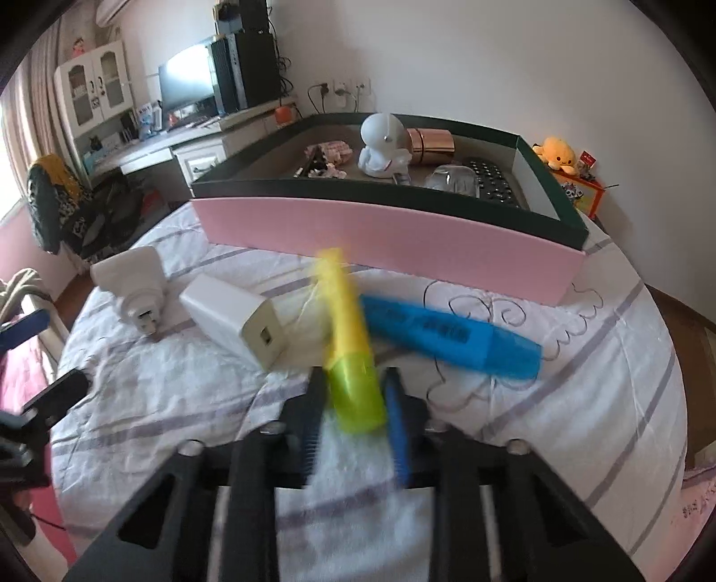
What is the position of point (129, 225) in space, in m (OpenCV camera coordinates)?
(-1.336, -0.487, 1.208)

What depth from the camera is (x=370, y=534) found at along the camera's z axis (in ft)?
0.258

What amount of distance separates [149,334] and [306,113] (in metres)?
1.308

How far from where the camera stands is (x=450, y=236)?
0.458 ft

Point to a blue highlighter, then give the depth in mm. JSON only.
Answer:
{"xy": [451, 337], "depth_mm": 117}

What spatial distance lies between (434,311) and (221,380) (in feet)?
0.368

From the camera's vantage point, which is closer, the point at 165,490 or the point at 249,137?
the point at 165,490

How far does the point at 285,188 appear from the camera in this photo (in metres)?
0.153

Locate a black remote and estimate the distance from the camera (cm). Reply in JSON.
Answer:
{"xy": [492, 180], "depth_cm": 22.1}

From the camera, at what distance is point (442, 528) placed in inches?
1.70

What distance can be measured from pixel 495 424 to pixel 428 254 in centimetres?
9.9

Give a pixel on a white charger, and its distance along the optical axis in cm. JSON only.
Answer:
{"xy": [232, 317], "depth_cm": 11.1}

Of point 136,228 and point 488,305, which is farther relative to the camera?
point 136,228

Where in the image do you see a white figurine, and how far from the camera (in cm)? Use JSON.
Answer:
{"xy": [382, 145], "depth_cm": 22.5}

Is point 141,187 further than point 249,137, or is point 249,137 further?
point 141,187

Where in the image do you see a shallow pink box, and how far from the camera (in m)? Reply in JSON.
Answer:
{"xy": [385, 238], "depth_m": 0.156}

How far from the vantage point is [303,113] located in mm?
1064

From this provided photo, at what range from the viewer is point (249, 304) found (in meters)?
0.115

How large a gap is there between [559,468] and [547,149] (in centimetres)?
111.4

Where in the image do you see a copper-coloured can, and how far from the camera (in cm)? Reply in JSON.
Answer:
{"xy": [429, 141], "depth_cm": 25.0}

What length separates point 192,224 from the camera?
236 mm

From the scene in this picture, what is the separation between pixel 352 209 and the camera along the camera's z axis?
14.8 cm

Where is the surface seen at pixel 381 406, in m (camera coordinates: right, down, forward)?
(0.012, 0.039, 0.104)
